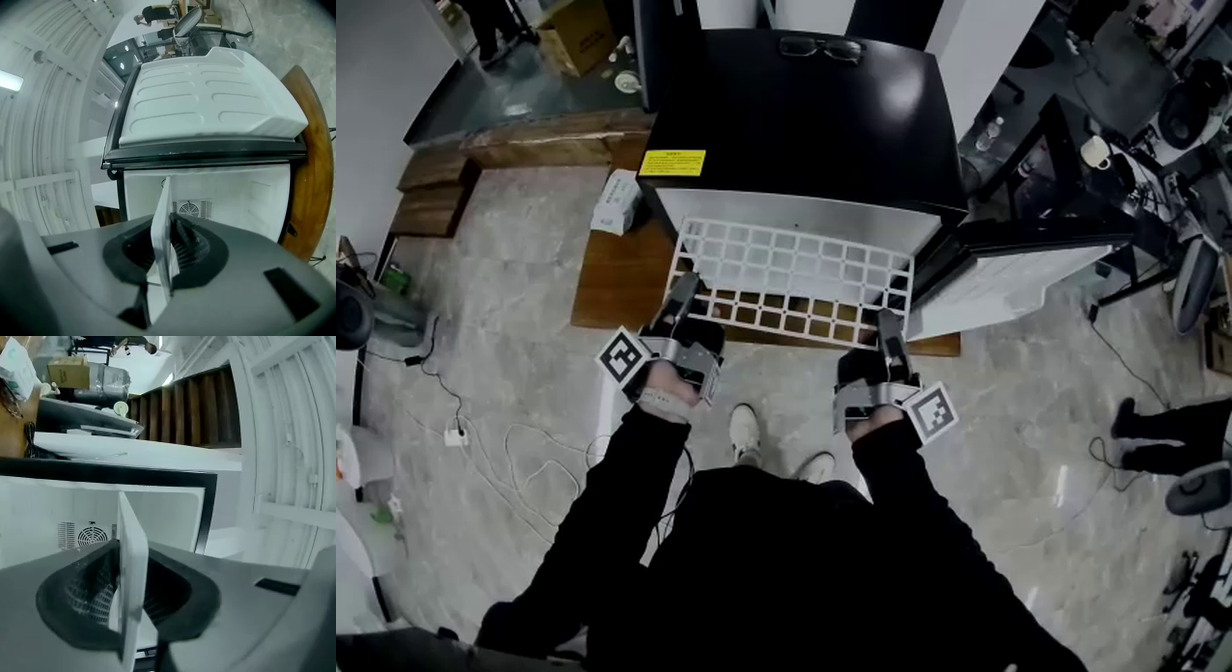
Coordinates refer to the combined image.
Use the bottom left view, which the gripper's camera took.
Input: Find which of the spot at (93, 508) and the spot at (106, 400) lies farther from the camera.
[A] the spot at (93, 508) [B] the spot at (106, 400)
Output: B
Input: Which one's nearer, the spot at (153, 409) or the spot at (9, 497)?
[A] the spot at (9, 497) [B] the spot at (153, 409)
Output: A
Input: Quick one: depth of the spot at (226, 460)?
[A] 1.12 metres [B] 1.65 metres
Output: B
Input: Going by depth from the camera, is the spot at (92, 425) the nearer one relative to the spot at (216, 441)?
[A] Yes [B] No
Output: A
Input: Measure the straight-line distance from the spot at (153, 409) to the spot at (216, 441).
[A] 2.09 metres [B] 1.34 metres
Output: B
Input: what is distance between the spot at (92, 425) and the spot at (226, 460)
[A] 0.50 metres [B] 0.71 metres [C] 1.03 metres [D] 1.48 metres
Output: D
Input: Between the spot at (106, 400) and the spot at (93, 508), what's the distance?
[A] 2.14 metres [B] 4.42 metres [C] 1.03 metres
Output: A
